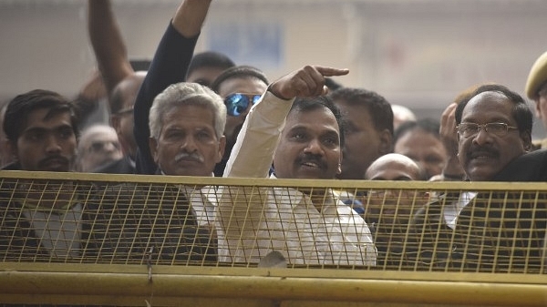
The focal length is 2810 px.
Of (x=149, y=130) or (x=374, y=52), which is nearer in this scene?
(x=149, y=130)

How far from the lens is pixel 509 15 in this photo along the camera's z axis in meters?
47.6

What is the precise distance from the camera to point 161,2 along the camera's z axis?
45937 millimetres

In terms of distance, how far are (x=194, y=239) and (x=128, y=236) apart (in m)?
0.46

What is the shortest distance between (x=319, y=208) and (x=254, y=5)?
3955 centimetres

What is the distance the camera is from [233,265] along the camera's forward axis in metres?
8.34

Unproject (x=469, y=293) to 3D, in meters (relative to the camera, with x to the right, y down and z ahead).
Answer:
(0.54, 0.39, 7.79)

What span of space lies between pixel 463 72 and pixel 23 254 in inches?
1508

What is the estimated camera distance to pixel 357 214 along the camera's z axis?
904 centimetres

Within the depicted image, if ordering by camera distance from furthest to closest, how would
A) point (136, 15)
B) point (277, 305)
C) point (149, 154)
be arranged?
point (136, 15), point (149, 154), point (277, 305)

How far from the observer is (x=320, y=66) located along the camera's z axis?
937cm

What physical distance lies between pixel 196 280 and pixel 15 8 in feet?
117

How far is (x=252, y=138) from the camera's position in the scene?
9539 mm

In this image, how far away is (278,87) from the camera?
31.0 ft

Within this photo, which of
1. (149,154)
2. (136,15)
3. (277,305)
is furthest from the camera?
(136,15)

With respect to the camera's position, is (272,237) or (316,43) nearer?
(272,237)

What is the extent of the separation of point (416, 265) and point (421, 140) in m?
6.84

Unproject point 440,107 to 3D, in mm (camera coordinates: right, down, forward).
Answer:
(2512, -685, 42219)

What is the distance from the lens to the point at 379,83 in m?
46.2

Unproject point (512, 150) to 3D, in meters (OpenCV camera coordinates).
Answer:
(0.90, -0.01, 10.58)

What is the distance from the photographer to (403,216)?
8.77 m

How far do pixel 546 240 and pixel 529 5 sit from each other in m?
39.4

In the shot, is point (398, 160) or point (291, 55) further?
point (291, 55)
